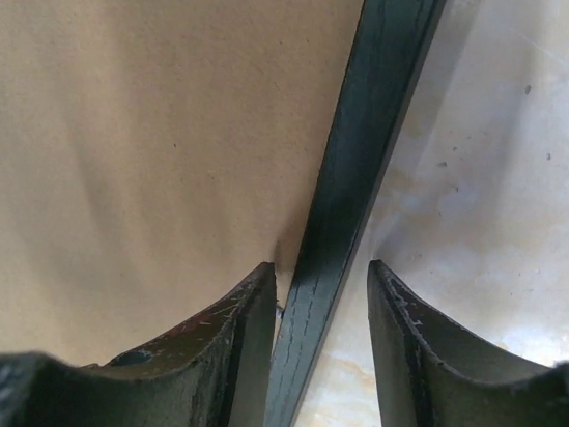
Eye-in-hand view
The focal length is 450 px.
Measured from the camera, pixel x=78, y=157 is 7.1 in away.
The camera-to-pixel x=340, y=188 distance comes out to 5.0 in.
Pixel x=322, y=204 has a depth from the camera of 5.2 in.
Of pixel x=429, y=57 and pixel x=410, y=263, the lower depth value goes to pixel x=429, y=57.
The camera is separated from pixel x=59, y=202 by 7.9 in.
